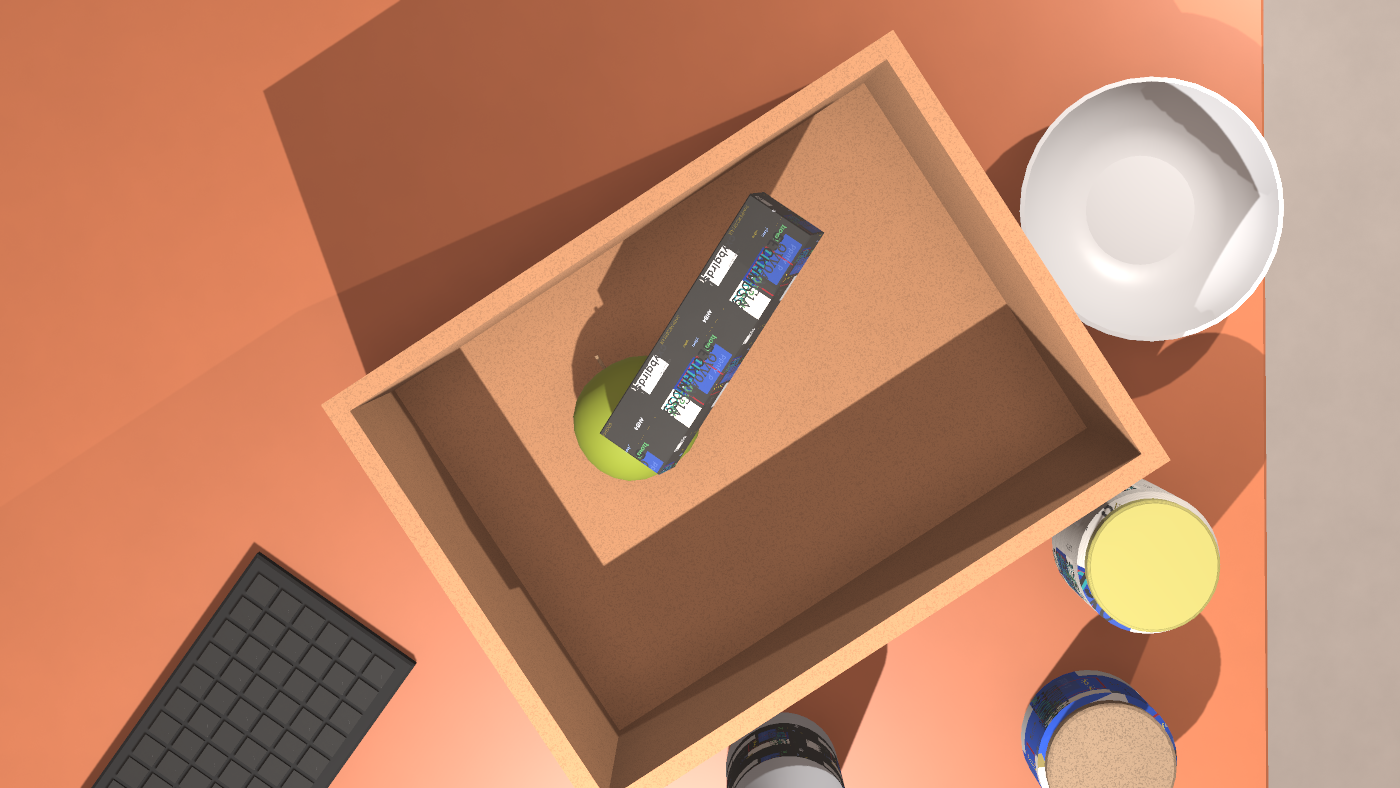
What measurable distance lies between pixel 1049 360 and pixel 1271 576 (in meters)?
1.065

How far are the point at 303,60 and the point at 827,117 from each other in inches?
13.85

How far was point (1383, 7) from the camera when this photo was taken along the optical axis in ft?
8.622

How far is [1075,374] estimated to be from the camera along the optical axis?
5.195 ft

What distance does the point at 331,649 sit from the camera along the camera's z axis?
1.720 m

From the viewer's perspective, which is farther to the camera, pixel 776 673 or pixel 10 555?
pixel 10 555

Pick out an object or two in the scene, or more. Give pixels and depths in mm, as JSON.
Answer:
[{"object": "box", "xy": [711, 332], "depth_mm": 1581}, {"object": "bowl", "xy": [1153, 207], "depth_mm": 1715}]

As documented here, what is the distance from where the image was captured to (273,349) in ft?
5.662

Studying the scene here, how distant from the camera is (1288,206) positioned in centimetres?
264.0

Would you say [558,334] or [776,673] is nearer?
[776,673]

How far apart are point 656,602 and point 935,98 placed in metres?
0.426

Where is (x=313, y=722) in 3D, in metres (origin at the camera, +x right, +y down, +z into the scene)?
(-0.259, 0.220, 1.723)

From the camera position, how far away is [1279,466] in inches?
104.54

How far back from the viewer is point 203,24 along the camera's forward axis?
1.713m

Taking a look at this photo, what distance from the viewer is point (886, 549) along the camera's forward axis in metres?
1.730

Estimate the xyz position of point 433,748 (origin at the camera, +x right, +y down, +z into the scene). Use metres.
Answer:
(-0.181, 0.240, 1.741)

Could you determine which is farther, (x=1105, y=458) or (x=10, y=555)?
(x=10, y=555)

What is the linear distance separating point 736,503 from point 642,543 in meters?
0.069
